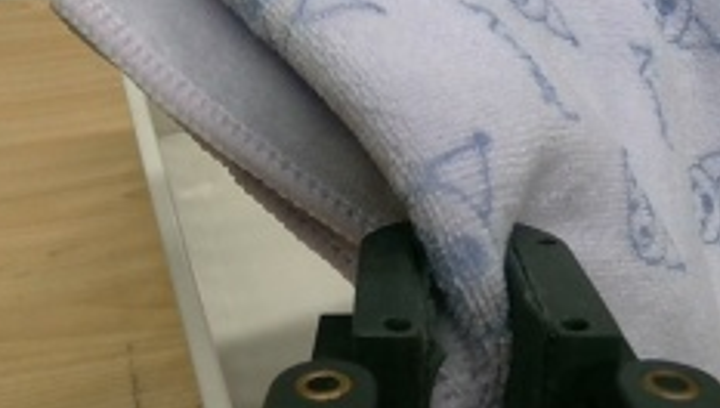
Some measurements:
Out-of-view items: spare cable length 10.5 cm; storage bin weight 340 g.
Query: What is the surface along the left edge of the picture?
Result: A light brown wood-grain surface
Query: Could you check which is nearer to the camera, the towel at column 597, row 134 or the cloth at column 474, row 276?
Result: the cloth
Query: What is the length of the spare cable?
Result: 10.5 cm
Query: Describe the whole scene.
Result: A black two-fingered gripper is pinching a fold of pale fabric with blue line drawings on it. Behind the fabric is a light-coloured surface with a raised white edge. A wood-grain surface is visible on the left.
Query: Is the distance from the camera to the point at column 7, row 298 smaller than the distance from the camera to the point at column 514, row 190?
Result: no
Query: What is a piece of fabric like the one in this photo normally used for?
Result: Wiping or drying things
Query: how far is it the towel at column 597, row 134 to the cloth at column 474, row 276
Result: 48 mm
